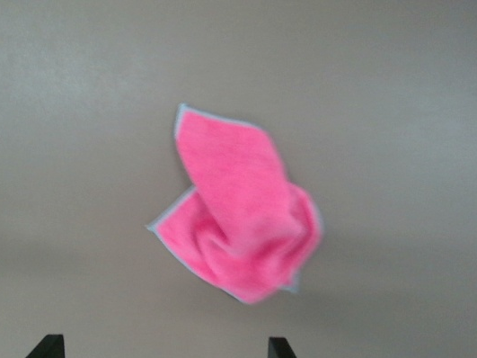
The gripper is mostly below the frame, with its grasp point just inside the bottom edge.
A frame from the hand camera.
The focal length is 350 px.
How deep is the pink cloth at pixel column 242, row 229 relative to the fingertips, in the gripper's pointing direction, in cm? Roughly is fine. 23 cm
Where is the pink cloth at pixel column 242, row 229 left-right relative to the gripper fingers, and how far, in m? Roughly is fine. right by 0.07 m
